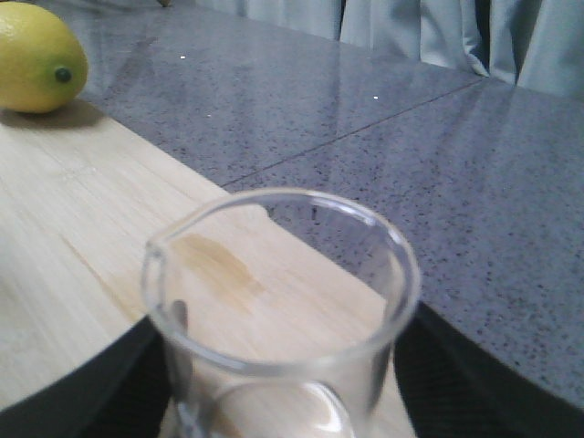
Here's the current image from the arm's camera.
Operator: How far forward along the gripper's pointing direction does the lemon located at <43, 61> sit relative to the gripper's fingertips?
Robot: Roughly 0.166 meters
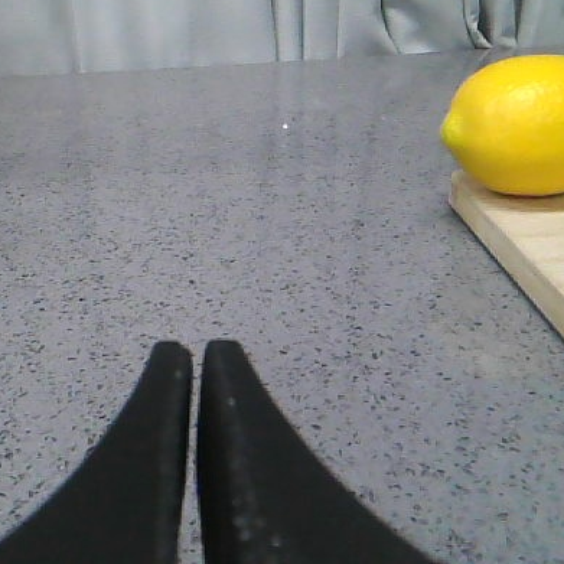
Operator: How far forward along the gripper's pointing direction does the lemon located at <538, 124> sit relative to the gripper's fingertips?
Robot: Roughly 0.195 meters
